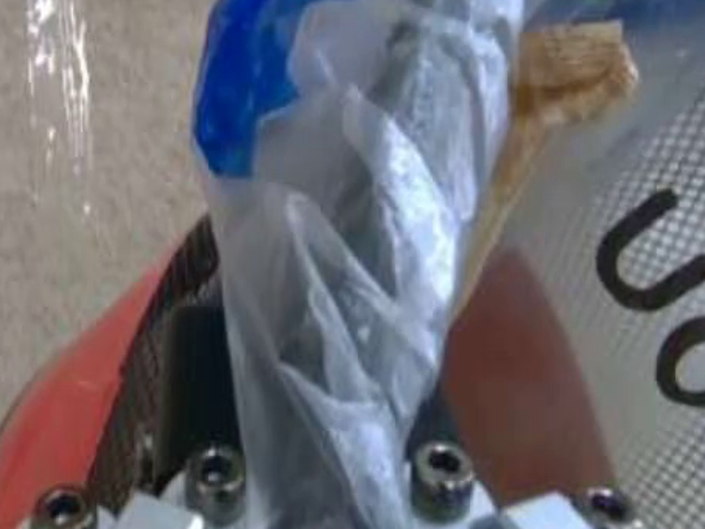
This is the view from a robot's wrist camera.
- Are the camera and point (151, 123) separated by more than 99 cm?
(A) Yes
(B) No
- (B)
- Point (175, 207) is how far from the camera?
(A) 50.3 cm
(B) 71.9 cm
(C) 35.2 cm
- (A)
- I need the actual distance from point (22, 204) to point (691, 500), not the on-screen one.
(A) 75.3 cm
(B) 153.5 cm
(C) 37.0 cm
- (C)
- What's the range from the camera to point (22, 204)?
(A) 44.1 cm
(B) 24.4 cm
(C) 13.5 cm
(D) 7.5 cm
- (A)
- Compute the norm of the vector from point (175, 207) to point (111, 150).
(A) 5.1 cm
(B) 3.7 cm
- (A)
